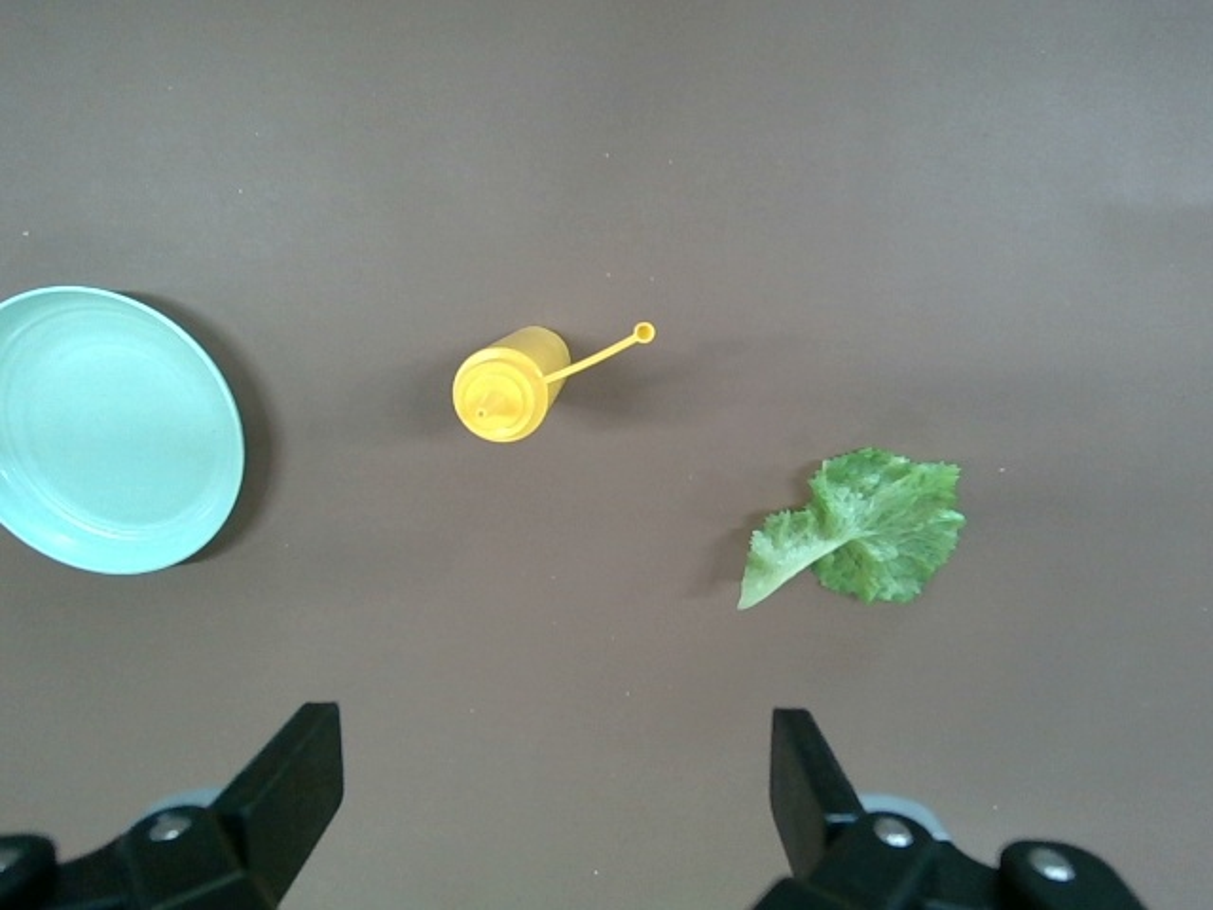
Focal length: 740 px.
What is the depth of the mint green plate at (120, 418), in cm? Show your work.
Actual span ≈ 19.3 cm
Opposite edges: (122, 296), (122, 573)
Apparent span = 573 − 296 = 277 px
Distance from the camera = focal length × actual span / apparent span = 740 × 19.3 / 277 = 51.6 cm
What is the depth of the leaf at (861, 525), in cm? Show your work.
Actual span ≈ 14.4 cm
Opposite edges: (758, 529), (964, 522)
Apparent span = √((964 − 758)² + (529 − 522)²) = 206 px
Distance from the camera = focal length × actual span / apparent span = 740 × 14.4 / 206 = 51.7 cm
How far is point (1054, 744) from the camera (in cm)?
56.4
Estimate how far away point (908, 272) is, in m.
0.476
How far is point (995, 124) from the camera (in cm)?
45.2
